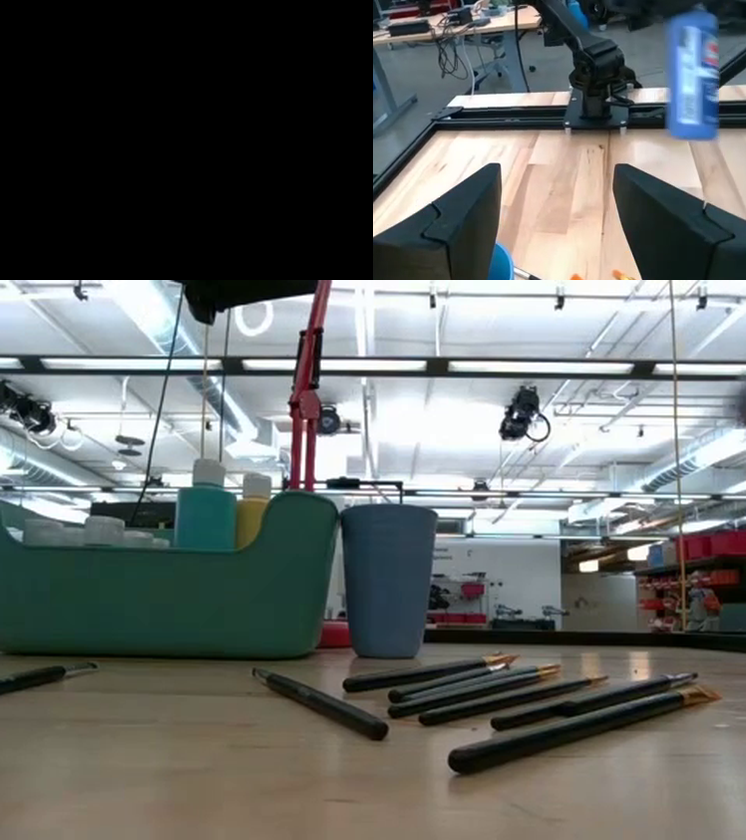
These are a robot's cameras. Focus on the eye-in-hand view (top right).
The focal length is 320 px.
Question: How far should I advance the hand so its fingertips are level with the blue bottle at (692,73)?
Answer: Approx. 0.235m.

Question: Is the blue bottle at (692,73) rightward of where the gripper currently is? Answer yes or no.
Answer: Yes.

